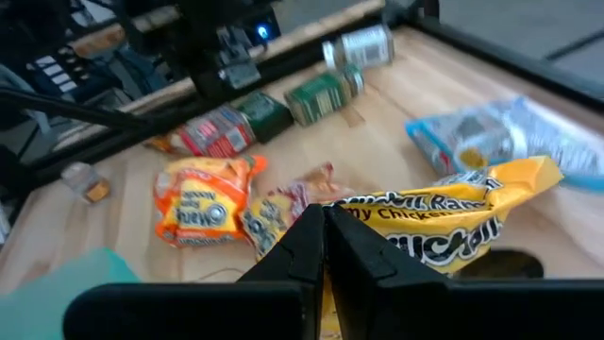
Say the depth of the spot at (529,134). Tell me briefly. It's 231 millimetres away.
Tell me which of the spot at (373,260) and the spot at (310,122) sits nearer to the lens. Tell me briefly. Closer: the spot at (373,260)
Is the spot at (273,42) or is the spot at (92,45) the farther one from the camera? Tell me briefly. That would be the spot at (92,45).
What is the distance between the camera and the spot at (427,235)? Tell me briefly. 121 millimetres from the camera.
Distance of the spot at (203,249) from the lens? Tell me briefly. Somewhere near 336 millimetres.
How far is the spot at (310,122) located from the spot at (203,249)? Tell me briefly. Just about 217 millimetres.
